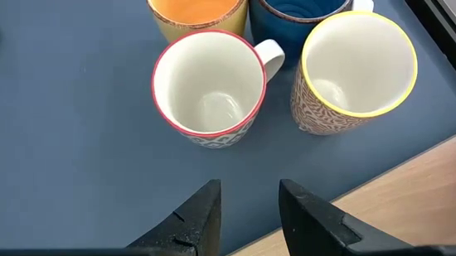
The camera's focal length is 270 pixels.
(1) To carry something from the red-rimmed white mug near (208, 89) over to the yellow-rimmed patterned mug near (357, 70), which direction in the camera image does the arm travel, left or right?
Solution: right
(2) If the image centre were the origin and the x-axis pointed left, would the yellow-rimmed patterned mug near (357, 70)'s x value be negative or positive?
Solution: negative
